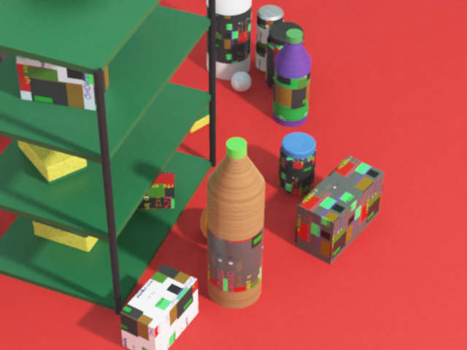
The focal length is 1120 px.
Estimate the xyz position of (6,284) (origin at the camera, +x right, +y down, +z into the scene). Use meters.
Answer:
(-0.372, 0.179, 1.844)

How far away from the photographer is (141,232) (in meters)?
1.922

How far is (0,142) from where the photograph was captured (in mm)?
2112

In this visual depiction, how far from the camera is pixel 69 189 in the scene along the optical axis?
69.64 inches

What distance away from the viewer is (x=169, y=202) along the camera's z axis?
1956 millimetres

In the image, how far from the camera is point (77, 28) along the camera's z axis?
1551 millimetres

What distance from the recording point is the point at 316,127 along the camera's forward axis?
7.064 ft

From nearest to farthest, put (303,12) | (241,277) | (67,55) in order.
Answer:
(67,55), (241,277), (303,12)

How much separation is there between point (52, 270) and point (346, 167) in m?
0.525

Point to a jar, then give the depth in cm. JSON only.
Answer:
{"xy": [297, 163], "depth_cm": 195.2}

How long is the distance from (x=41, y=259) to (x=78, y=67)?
0.489 metres

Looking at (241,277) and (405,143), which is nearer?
(241,277)

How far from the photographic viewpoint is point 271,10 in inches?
87.12

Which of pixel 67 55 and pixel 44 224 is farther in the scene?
pixel 44 224

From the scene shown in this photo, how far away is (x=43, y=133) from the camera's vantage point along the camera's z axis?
162.6cm

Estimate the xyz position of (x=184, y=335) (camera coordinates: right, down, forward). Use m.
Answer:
(-0.076, 0.252, 1.766)

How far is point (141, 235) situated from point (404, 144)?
0.546m

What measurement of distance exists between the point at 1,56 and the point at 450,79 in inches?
35.18
